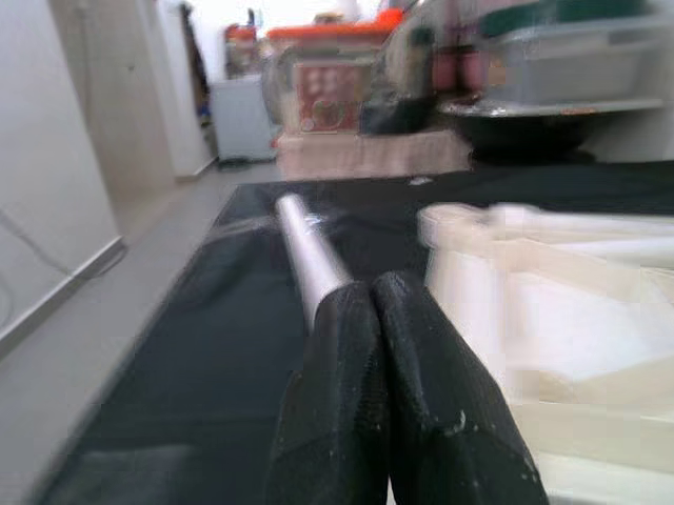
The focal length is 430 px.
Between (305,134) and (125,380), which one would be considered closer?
(125,380)

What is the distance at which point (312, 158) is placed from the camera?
1107mm

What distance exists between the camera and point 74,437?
0.879 ft

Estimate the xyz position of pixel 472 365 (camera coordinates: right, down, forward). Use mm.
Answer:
(21, 18, 67)

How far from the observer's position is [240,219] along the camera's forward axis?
0.597 metres

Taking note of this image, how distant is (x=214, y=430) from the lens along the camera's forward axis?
0.269 m

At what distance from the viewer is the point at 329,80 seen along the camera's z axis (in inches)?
41.71

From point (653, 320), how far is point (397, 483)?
32.0 centimetres

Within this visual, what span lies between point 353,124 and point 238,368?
88.5cm

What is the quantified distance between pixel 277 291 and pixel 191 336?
0.307ft

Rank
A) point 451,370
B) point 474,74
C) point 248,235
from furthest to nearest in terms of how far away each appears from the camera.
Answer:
point 474,74, point 248,235, point 451,370

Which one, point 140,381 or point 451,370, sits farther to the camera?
point 140,381

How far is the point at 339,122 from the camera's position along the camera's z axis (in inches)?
43.18

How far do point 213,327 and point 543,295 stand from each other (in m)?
0.275

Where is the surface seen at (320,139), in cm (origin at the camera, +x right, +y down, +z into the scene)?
(-4.1, -28.0, 108.9)

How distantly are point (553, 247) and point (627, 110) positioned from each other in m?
0.620

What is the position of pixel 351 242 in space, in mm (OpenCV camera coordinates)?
(17, -8, 488)

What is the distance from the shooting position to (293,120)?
1.128 metres

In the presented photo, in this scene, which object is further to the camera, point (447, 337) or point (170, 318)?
point (170, 318)

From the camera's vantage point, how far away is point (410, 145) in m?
1.079

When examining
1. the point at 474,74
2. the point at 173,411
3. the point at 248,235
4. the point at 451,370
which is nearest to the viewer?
the point at 451,370

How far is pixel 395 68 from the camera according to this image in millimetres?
1044

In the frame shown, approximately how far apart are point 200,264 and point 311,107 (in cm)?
72.7
